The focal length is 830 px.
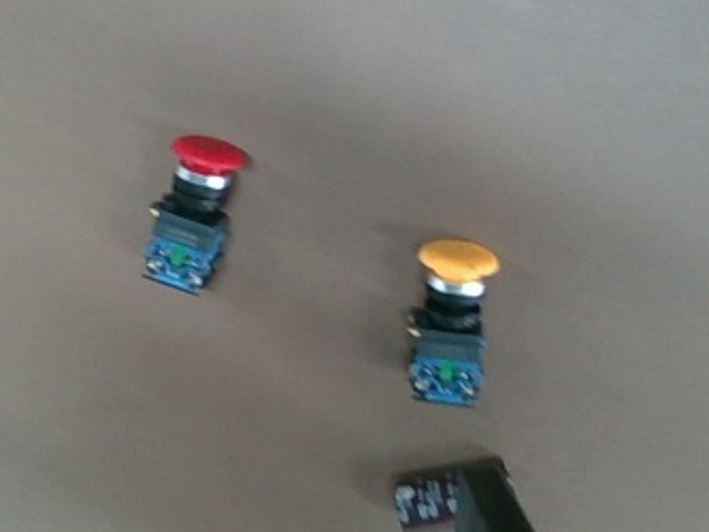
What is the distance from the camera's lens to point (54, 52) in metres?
0.430

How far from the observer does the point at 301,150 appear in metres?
0.432

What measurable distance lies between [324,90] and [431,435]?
0.198m

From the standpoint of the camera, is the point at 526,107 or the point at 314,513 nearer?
the point at 526,107

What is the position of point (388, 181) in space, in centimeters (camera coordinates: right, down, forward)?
(1.7, -4.4, 43.3)

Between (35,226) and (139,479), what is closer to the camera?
(35,226)

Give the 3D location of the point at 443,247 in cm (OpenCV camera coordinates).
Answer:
(4.5, -1.0, 43.0)

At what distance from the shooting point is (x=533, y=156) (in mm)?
422

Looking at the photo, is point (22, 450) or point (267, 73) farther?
point (22, 450)

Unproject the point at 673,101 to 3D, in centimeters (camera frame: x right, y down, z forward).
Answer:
(15.4, -8.1, 40.8)

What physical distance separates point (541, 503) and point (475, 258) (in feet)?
0.495

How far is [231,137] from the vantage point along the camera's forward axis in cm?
43.4

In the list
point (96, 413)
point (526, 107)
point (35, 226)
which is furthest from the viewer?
point (96, 413)

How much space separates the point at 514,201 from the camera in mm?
429

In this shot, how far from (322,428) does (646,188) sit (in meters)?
0.216

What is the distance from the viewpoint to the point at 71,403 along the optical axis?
490mm

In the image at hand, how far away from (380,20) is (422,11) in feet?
0.070

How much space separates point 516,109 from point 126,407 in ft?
0.916

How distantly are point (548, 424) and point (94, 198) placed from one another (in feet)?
0.909

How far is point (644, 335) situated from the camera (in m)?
0.443

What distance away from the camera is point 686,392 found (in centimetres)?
45.0

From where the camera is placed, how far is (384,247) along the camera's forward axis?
0.443 m

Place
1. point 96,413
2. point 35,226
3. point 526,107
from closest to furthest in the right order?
point 526,107
point 35,226
point 96,413
